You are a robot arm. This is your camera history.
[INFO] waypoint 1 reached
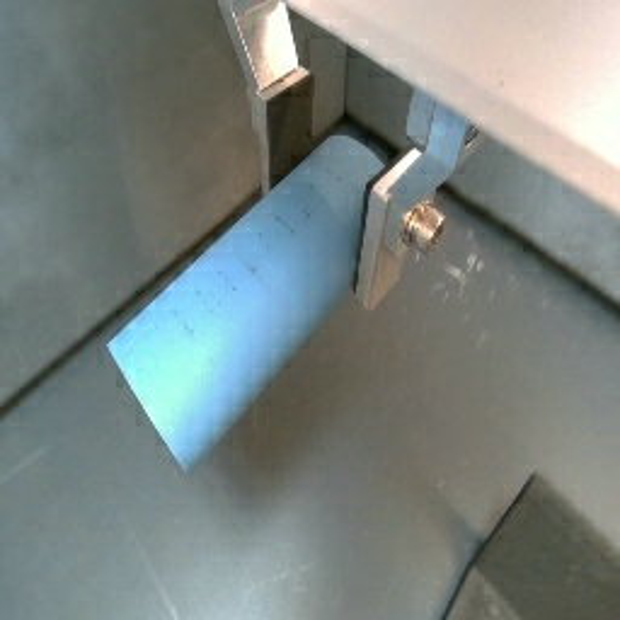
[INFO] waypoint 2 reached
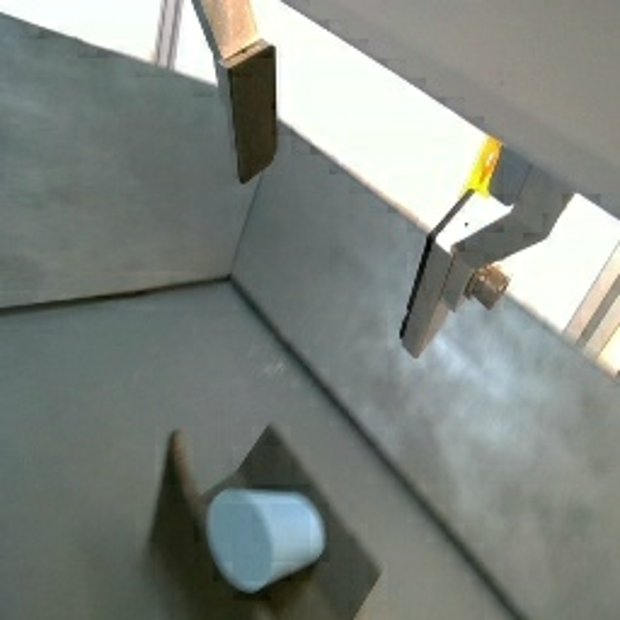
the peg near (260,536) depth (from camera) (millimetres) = 191
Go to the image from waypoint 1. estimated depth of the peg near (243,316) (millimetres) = 119
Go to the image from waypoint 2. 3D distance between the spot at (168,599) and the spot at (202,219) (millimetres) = 340
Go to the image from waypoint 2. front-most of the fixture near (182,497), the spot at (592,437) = fixture near (182,497)
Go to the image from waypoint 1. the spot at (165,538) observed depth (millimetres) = 177
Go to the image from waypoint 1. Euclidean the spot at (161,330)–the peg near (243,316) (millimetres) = 25
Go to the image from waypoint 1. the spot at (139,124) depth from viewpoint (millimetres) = 226
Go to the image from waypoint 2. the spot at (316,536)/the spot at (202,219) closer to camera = spot at (316,536)
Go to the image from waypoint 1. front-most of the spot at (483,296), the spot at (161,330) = spot at (161,330)
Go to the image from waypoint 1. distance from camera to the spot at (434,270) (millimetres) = 242
